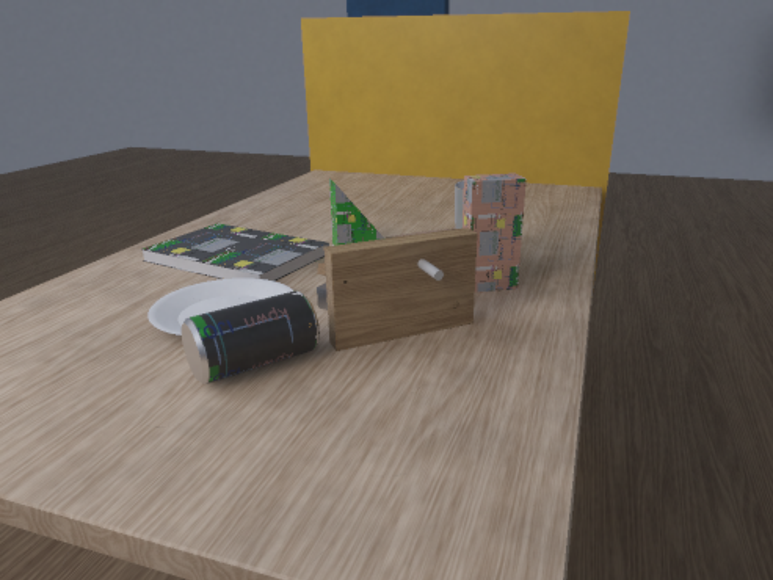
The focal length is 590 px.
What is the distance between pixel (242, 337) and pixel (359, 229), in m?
0.409
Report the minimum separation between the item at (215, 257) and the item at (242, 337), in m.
0.163
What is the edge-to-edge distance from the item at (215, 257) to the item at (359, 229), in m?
0.014
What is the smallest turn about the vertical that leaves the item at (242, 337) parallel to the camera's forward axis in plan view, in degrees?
56
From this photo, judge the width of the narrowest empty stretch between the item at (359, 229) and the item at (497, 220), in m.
0.186
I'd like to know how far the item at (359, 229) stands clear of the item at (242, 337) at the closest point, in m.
0.294
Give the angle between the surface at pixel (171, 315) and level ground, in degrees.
22
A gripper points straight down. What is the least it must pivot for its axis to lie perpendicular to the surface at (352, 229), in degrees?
90
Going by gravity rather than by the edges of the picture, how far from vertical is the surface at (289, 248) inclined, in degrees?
90
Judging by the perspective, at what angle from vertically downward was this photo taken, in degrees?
68
